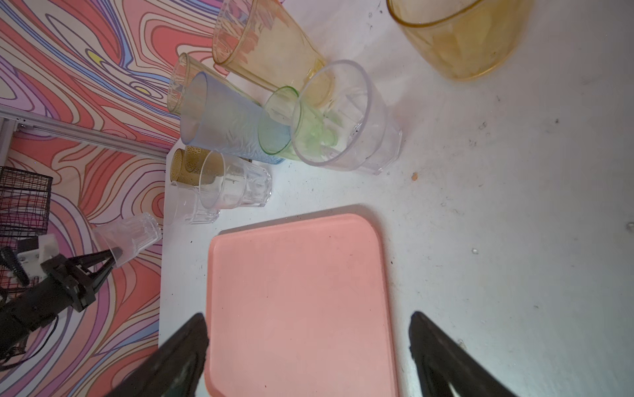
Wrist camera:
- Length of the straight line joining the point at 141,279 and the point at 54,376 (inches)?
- 10.1 in
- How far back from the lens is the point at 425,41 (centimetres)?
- 15.0 cm
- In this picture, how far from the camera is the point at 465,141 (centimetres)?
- 19.1 cm
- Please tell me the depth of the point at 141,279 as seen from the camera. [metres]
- 0.721 m
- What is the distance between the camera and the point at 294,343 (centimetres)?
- 29.1 cm
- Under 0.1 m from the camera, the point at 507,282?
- no
